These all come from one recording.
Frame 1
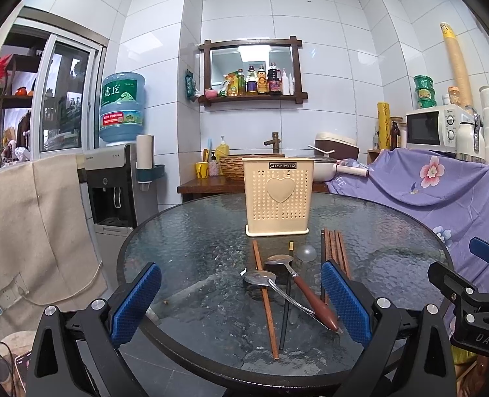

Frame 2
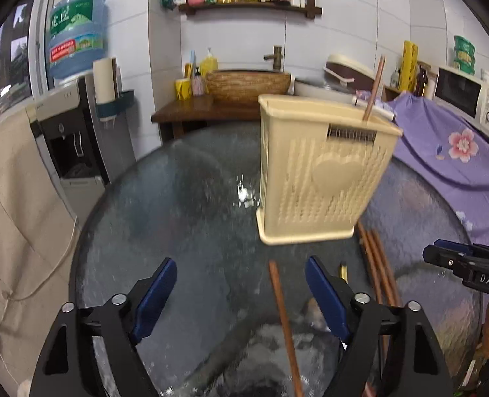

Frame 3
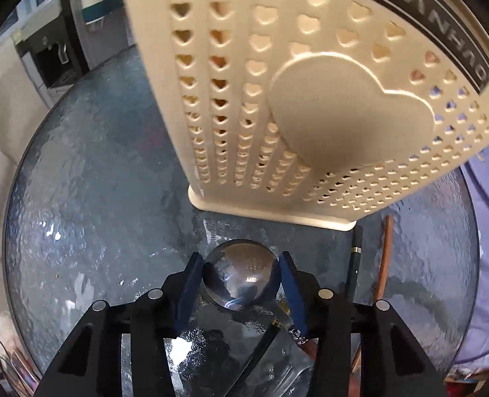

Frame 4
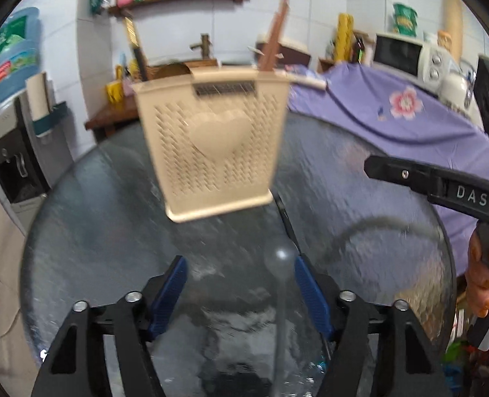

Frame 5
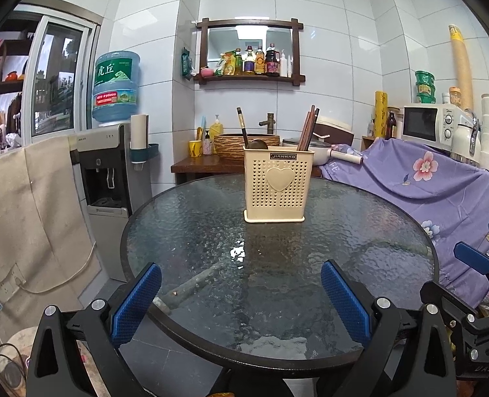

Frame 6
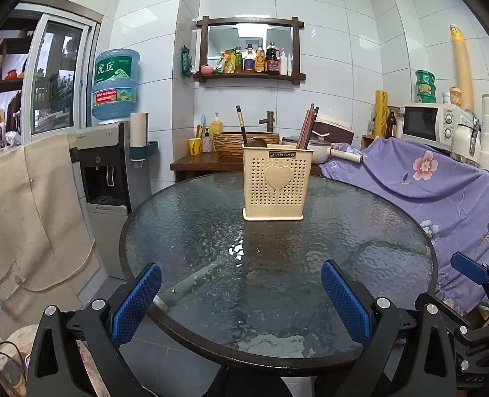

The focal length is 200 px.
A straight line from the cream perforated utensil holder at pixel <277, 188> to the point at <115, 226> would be 91.9 centimeters long.
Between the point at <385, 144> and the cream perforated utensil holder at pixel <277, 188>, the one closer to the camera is the cream perforated utensil holder at pixel <277, 188>.
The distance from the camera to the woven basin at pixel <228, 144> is 100.6 centimeters.
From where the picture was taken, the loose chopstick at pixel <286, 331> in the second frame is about 15.8 centimeters away.
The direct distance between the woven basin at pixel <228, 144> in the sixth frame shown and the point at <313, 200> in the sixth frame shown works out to 59.9 centimeters.
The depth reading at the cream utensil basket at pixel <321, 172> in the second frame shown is 17.1 centimeters.
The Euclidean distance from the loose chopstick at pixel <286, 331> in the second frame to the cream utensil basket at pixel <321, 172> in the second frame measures 15.4 centimeters.
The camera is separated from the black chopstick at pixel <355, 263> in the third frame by 13.5 centimeters.
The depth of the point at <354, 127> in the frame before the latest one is 129.7 centimeters.
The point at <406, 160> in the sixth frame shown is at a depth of 79.9 centimeters.
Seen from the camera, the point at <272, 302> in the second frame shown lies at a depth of 18.2 centimeters.
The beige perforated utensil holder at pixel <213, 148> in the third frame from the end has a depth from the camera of 17.7 centimeters.
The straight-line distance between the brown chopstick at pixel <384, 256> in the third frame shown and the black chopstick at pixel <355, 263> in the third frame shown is 3.8 centimeters.
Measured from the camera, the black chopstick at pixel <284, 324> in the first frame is 18.1 centimeters away.
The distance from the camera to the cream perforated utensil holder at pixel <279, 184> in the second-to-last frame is 39.5 centimeters.
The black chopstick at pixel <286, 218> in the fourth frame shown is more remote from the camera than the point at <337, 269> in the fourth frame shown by 4.6 centimeters.
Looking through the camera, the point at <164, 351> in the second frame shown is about 13.6 centimeters away.
